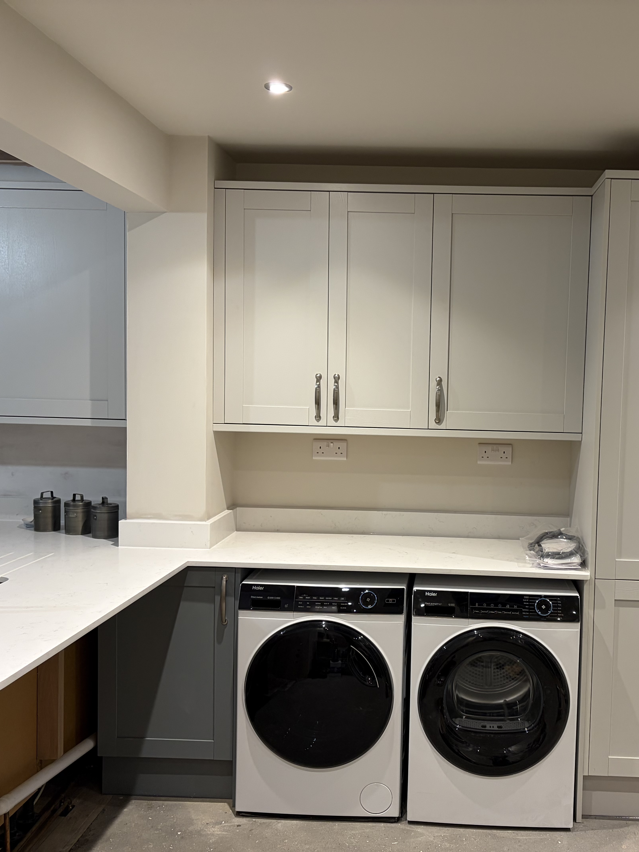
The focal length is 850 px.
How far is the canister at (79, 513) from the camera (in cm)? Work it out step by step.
Edges: (78, 493), (77, 534)
Physical span ≈ 17.2 cm
Span in the image = √((78 − 77)² + (534 − 493)²) = 41 px
Distance = focal length × physical span ÷ span in the image = 850 × 17.2 ÷ 41 = 356.6 cm
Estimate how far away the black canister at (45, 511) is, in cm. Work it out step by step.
Edges: (47, 490), (47, 532)
Physical span ≈ 17.4 cm
Span in the image = 532 − 490 = 42 px
Distance = focal length × physical span ÷ span in the image = 850 × 17.4 ÷ 42 = 352.1 cm
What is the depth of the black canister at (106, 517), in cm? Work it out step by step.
Edges: (105, 496), (105, 539)
Physical span ≈ 17.4 cm
Span in the image = 539 − 496 = 43 px
Distance = focal length × physical span ÷ span in the image = 850 × 17.4 ÷ 43 = 344.0 cm
